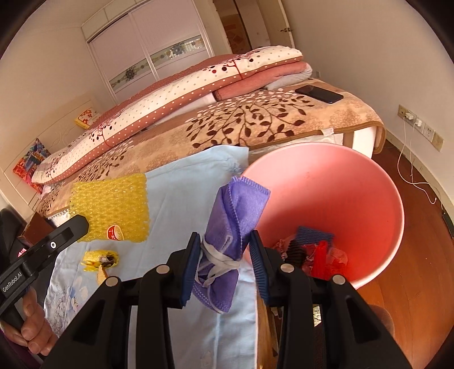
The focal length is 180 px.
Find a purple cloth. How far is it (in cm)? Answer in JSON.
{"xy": [240, 201], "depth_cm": 12.2}
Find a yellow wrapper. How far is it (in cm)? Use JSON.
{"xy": [106, 258], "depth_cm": 22.8}
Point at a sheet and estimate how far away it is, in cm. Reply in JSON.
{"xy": [182, 188], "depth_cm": 32.4}
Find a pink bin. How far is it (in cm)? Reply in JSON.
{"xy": [328, 187], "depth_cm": 27.6}
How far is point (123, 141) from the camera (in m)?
0.646
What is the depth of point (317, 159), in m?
0.257
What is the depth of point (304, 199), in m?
0.317
